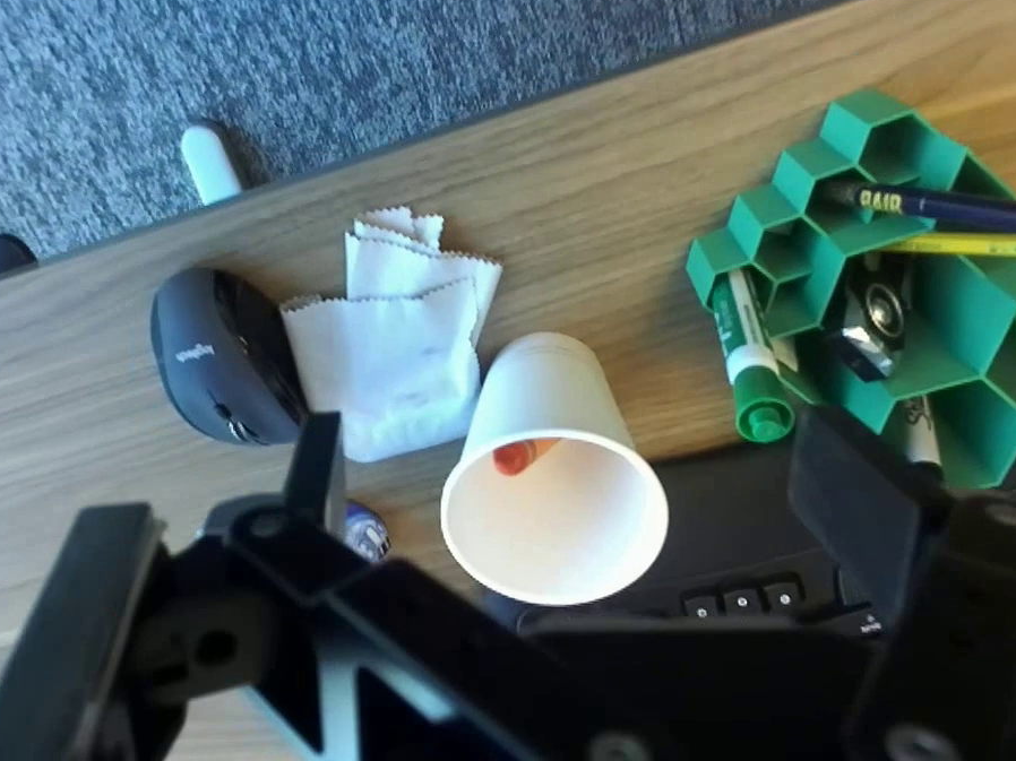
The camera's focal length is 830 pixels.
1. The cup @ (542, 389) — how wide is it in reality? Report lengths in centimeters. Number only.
8
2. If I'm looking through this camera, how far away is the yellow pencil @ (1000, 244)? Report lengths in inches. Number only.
11
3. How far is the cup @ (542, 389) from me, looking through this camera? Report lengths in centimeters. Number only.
35
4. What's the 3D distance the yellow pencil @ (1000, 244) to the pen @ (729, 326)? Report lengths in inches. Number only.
4
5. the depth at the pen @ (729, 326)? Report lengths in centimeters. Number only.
32
